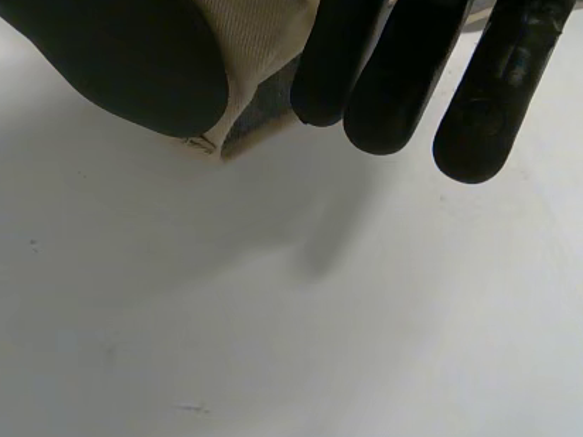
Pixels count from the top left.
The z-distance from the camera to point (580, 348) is 219 millimeters.
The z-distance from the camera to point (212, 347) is 160 millimeters.
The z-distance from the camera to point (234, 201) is 169 millimeters.
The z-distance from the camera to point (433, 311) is 192 millimeters.
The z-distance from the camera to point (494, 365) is 199 millimeters.
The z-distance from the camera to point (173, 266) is 159 millimeters.
